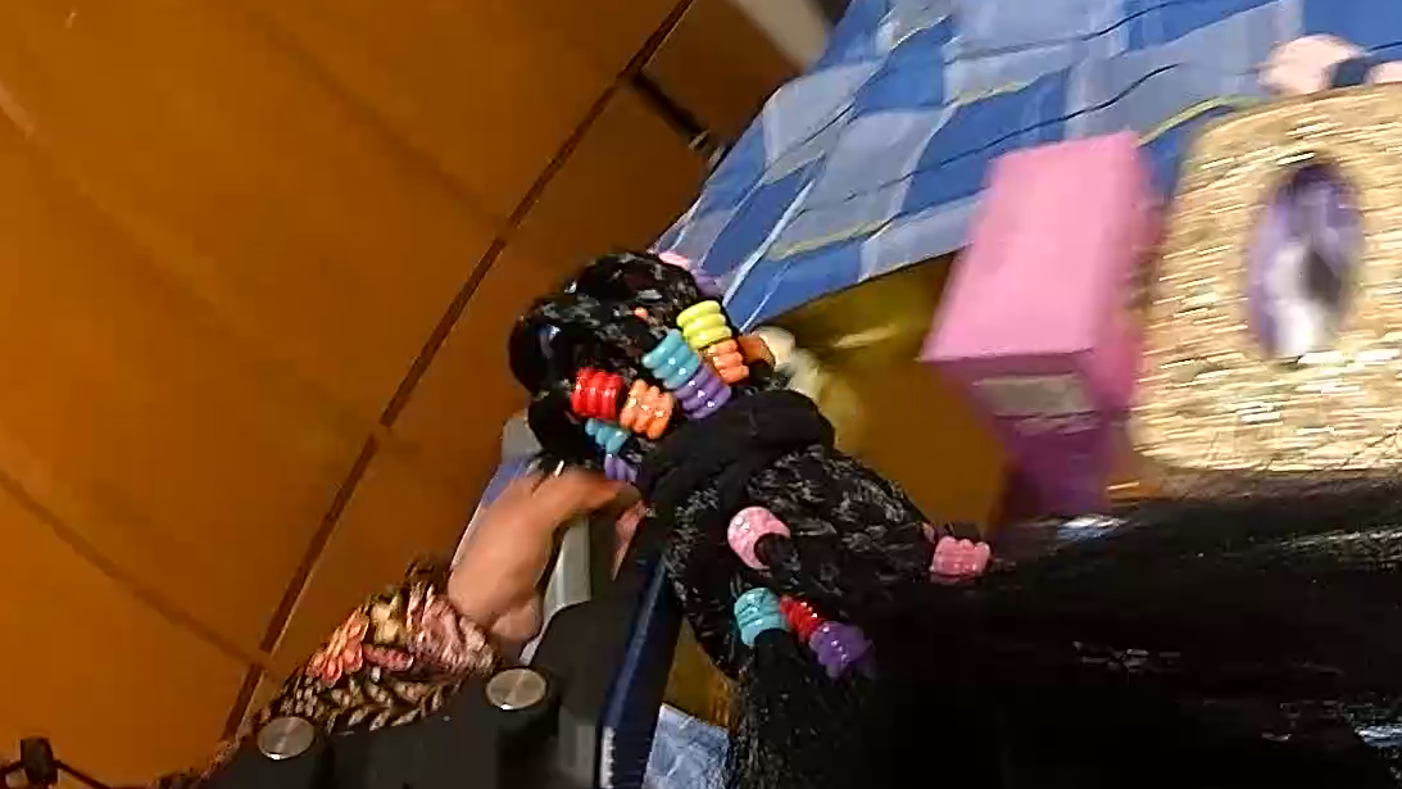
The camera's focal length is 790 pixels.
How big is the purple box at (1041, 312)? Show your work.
Physical size ≈ 12.3 cm
Opposite edges: (1008, 449), (1084, 140)
Apparent size = √((1084 − 1008)² + (449 − 140)²) = 318 px
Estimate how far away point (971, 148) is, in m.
0.622
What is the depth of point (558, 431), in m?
0.140
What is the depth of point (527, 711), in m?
0.075
